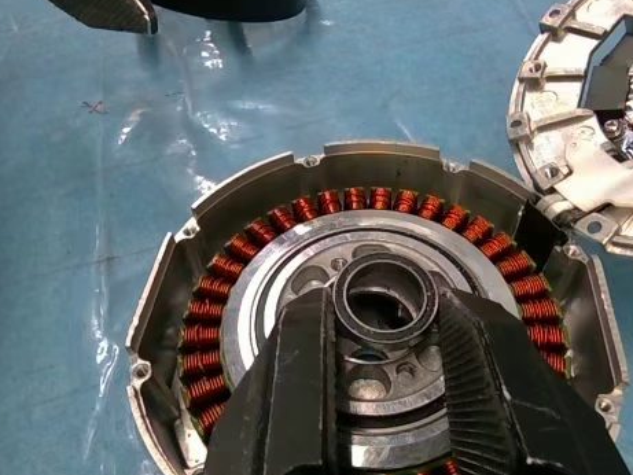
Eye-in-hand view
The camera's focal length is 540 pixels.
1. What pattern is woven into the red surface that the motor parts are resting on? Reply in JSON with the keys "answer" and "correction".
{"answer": null, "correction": "The surface is blue, not red, and it looks like a smooth, shiny sheet with no woven pattern."}
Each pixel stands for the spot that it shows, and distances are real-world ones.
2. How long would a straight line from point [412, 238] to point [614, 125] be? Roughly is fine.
5 cm.
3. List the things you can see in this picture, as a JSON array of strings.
["metal motor housing with a ring of copper coils", "short metal cylinder", "black gripper fingers", "silver metal part with a dark opening, partly in view", "dark object at the top edge, partly in view", "shiny blue surface"]
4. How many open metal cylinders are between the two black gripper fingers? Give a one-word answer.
One
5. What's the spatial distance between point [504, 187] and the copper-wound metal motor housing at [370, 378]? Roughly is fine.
5 cm.
